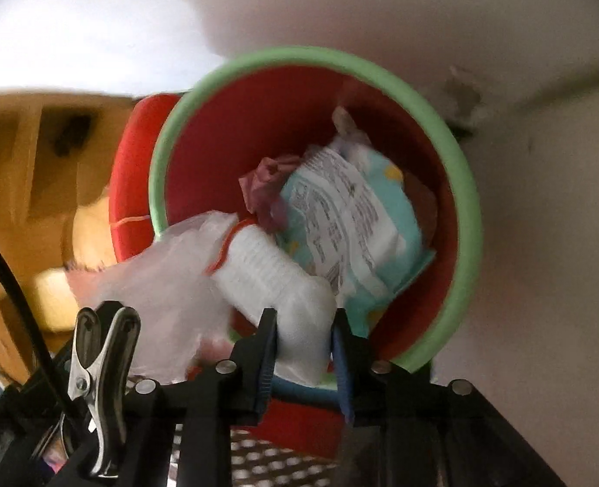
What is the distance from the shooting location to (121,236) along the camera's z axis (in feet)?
0.792

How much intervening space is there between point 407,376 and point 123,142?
11.43 inches

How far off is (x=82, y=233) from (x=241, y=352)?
1.476 meters

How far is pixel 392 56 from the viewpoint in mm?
221

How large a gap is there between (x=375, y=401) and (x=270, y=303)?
0.219 feet

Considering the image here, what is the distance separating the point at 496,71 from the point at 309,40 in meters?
0.193

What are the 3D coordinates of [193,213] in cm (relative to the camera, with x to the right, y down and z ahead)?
(-10.6, -3.0, 25.2)

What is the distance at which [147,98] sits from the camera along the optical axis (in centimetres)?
20.3

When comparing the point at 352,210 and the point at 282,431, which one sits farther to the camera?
the point at 282,431

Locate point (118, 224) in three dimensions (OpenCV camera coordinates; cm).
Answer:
(-19.2, -2.1, 23.7)

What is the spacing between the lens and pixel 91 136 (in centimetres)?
70.2

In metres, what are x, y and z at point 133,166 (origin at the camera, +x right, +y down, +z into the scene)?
(-0.169, -0.079, 0.227)

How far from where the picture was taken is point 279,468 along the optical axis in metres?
0.515

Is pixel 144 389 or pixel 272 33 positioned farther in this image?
pixel 272 33

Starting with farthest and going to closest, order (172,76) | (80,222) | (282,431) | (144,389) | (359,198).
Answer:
(80,222), (282,431), (172,76), (359,198), (144,389)

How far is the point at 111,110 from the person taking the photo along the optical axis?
642 millimetres

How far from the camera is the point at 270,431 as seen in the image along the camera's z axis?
0.637 metres

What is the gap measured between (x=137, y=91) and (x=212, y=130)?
0.554m

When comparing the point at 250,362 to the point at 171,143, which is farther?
the point at 171,143

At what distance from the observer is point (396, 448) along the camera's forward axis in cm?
4.4

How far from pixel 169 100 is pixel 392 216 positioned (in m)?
0.234

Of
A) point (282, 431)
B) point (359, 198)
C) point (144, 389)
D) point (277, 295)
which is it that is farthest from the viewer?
point (282, 431)

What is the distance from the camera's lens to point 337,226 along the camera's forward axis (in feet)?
0.603
